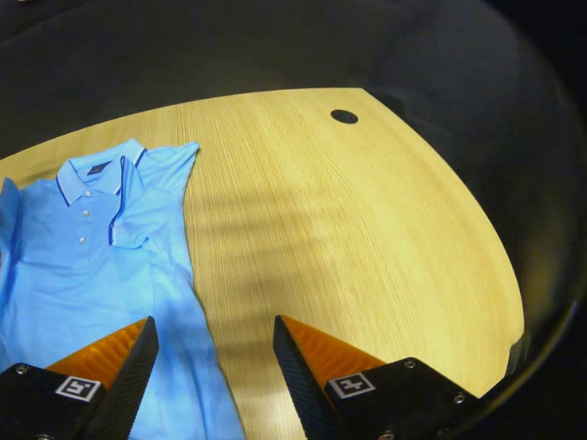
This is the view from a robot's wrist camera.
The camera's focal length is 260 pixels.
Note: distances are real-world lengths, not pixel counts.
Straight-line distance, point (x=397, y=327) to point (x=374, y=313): 33mm.
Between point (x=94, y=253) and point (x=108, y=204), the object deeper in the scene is point (x=108, y=204).
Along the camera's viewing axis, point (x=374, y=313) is 235mm out.
